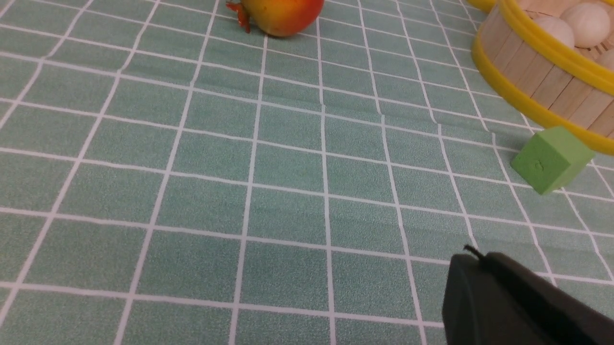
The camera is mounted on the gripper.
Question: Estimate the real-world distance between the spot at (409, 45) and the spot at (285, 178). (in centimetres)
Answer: Straight line: 24.0 centimetres.

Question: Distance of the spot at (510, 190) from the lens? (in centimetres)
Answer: Somewhere near 31.9 centimetres.

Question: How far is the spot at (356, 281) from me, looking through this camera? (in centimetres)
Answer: It's 23.3 centimetres away.

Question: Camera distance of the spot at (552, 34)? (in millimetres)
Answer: Roughly 385 millimetres.

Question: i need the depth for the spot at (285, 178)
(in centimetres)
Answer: About 27.1 centimetres.

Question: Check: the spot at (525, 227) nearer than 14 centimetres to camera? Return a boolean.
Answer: False

